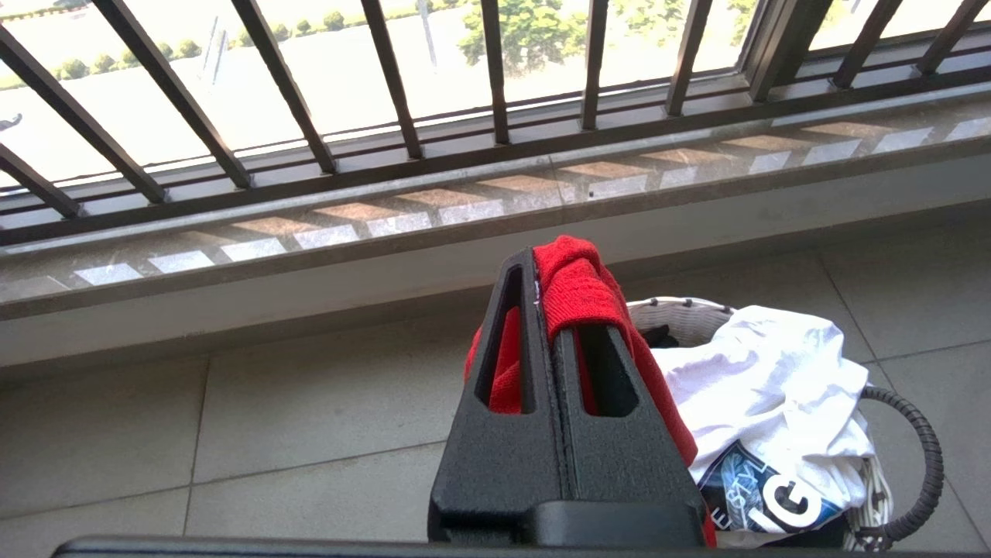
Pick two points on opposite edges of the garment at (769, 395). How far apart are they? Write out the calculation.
Physical size ≈ 22.1 cm
Opposite edges: (742, 308), (812, 527)
Size in the image = √((812 − 742)² + (527 − 308)²) = 230 px
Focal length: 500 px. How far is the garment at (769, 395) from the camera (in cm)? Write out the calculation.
Distance = focal length × physical size ÷ size in the image = 500 × 22.1 ÷ 230 = 48.0 cm
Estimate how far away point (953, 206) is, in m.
0.947
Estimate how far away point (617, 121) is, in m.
0.752
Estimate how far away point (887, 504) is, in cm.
45.8
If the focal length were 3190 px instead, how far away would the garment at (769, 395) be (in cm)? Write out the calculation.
Distance = focal length × physical size ÷ size in the image = 3190 × 22.1 ÷ 230 = 306.5 cm
